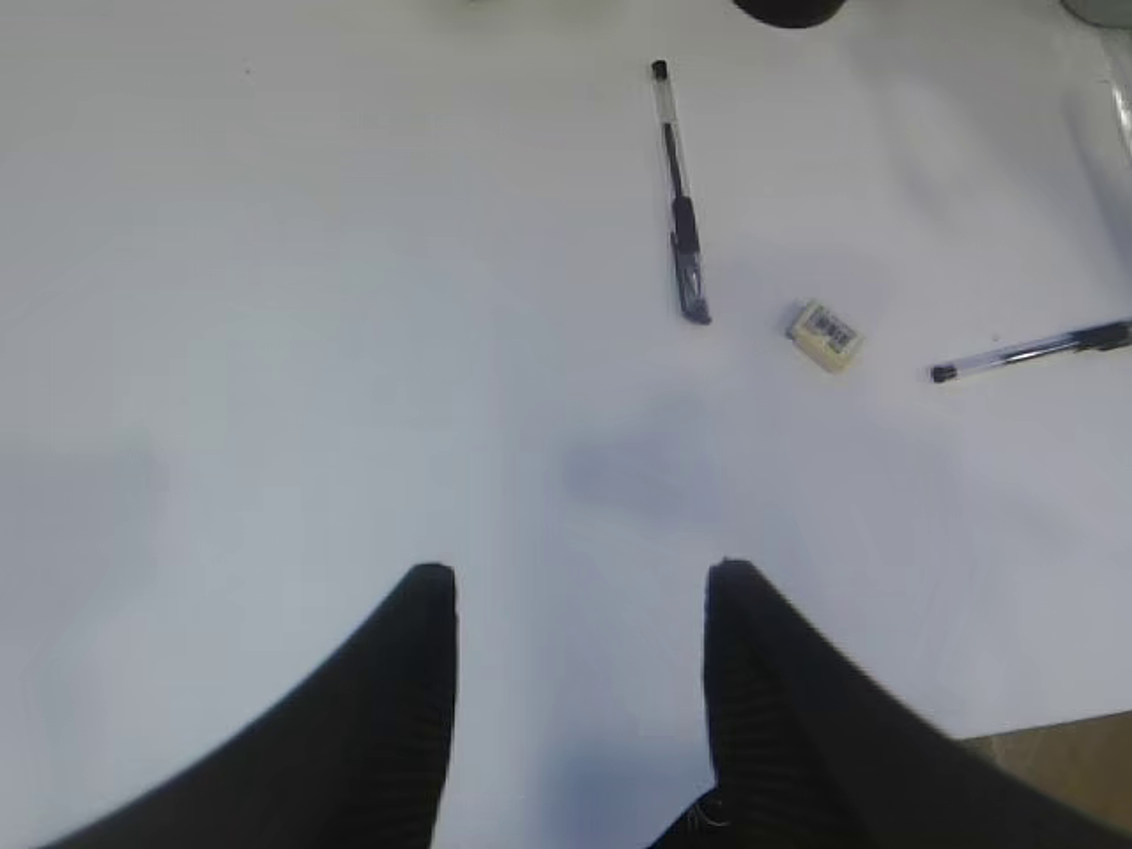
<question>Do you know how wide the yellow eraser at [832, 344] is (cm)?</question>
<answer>3.2 cm</answer>
